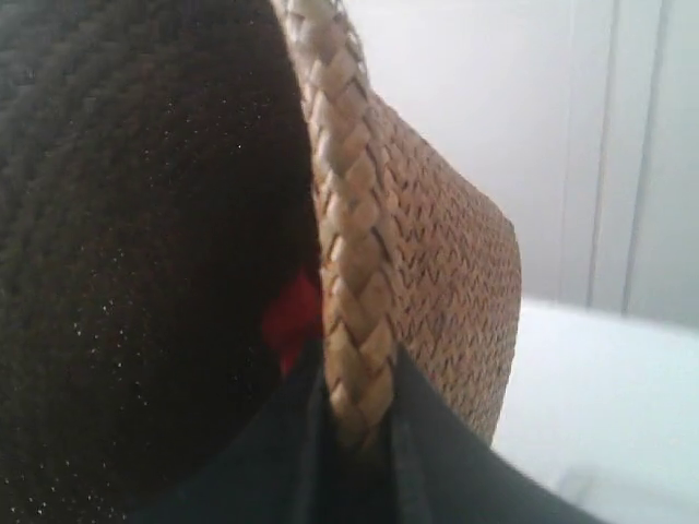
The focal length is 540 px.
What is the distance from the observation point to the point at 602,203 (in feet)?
3.100

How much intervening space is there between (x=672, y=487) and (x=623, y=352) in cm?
15.2

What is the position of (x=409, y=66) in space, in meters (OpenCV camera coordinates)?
(0.112, -0.321, 0.996)

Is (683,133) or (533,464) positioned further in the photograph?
(683,133)

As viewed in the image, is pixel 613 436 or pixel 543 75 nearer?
pixel 613 436

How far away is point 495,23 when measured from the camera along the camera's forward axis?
2.873ft

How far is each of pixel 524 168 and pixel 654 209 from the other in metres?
0.220

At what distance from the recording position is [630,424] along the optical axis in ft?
1.554

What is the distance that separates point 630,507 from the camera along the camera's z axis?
1.350 ft

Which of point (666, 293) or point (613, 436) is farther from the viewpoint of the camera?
point (666, 293)

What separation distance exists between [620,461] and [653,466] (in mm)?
24

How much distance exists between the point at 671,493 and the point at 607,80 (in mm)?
625

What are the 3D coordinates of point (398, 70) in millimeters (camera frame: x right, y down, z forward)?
(94, -318, 1013)

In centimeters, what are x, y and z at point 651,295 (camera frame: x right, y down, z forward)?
(55.4, 10.1, 99.3)

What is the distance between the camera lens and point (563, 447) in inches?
18.23

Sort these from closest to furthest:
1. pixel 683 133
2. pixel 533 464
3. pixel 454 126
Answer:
pixel 533 464 < pixel 683 133 < pixel 454 126

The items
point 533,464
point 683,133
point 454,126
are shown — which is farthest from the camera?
point 454,126

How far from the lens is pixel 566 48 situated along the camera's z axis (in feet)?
2.754

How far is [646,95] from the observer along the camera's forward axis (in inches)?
32.10

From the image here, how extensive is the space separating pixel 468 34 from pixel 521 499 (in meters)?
0.944

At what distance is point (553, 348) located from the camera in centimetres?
56.2

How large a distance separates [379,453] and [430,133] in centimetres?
101.2

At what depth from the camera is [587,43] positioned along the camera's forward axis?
2.691 feet
